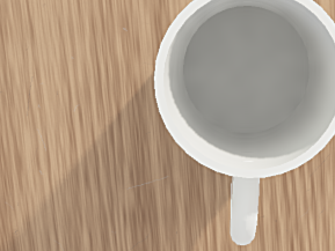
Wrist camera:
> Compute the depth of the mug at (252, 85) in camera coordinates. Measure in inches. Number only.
11.4
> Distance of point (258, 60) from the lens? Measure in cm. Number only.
28.8
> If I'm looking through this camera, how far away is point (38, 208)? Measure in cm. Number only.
31.3
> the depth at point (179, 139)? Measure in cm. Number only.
20.8
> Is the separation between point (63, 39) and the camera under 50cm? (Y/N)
Y.
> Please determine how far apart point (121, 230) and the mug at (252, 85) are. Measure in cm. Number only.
10.0
